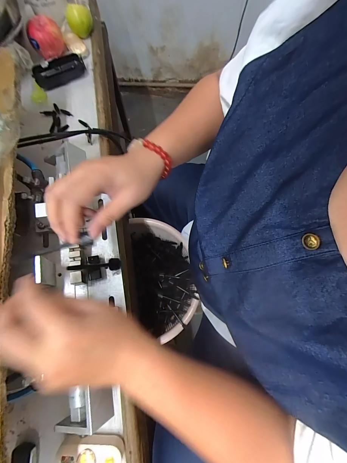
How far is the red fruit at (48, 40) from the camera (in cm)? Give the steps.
Endpoints: (36, 15), (54, 58)
Real size: about 10.4 cm
Size in pixels = sqrt((54 - 36)^2 + (58 - 15)^2) = 47 px
Focal length: about 210 px
Depth = focal length * real size / size in pixels = 210 * 10.4 / 47 = 46.5 cm
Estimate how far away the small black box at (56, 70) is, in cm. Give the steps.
Endpoints: (34, 80), (84, 63)
Real size: about 11.7 cm
Size in pixels = sqrt((84 - 34)^2 + (80 - 63)^2) = 53 px
Depth = focal length * real size / size in pixels = 210 * 11.7 / 53 = 46.4 cm
